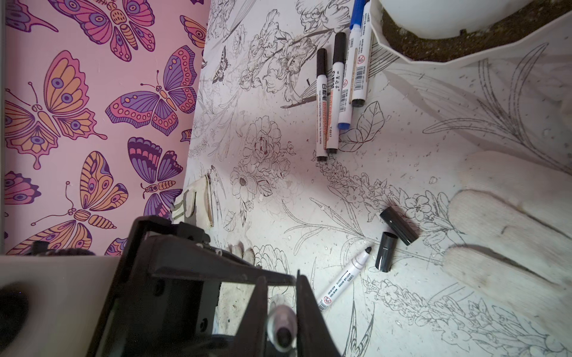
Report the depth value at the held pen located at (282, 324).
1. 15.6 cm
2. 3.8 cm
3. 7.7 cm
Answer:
3
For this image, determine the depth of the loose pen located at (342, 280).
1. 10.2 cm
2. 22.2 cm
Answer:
2
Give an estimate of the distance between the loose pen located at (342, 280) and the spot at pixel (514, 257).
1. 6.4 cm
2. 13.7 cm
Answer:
2
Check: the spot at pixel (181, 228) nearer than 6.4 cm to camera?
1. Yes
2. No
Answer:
2
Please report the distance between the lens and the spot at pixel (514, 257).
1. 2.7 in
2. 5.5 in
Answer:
2
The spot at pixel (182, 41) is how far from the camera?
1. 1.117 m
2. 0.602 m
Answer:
2
